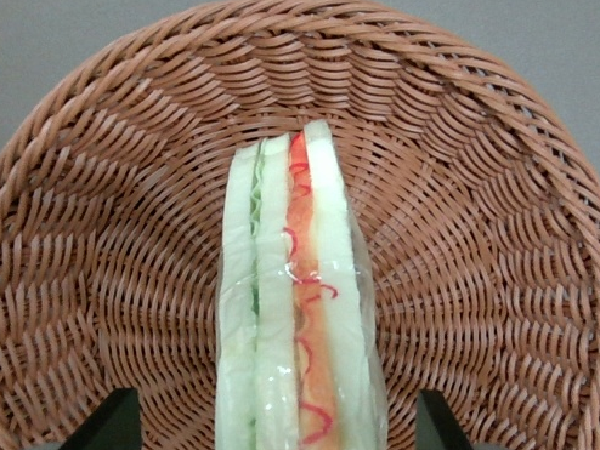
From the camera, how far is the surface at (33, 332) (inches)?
Approximately 9.0 inches.

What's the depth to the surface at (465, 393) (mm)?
Approximately 243 millimeters.

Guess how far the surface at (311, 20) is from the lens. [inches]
Approximately 7.3 inches.

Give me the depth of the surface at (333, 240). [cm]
Approximately 16.7 centimeters.

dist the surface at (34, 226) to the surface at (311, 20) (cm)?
Approximately 15.1 centimeters.

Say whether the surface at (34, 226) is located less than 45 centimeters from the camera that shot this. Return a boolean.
True

